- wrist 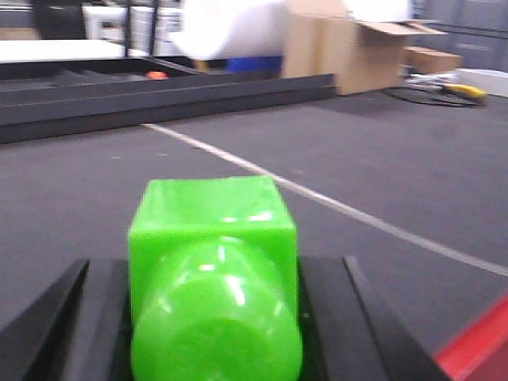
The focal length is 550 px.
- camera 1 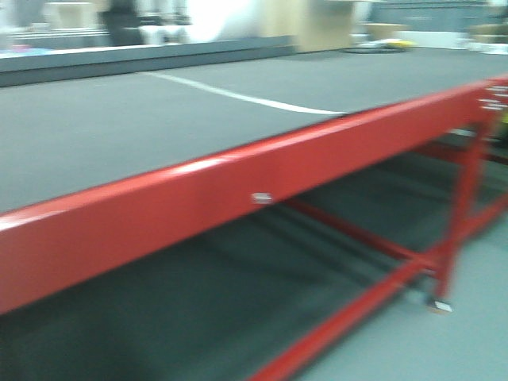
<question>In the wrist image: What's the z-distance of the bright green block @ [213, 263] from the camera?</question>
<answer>I'd say 0.099 meters.</answer>
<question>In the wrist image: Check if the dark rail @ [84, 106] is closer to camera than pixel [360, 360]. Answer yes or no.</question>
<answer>no</answer>
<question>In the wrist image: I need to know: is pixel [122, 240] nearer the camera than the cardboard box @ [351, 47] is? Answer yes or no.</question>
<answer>yes</answer>
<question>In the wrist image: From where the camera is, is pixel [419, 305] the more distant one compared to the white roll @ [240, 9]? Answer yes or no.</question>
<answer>no</answer>
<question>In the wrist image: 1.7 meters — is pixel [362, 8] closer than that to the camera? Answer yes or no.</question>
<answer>no</answer>
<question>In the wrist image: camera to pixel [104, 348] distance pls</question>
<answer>Estimated at 0.096 meters.</answer>
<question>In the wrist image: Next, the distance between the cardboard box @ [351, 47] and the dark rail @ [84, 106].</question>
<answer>Around 0.946 meters, point to point.</answer>
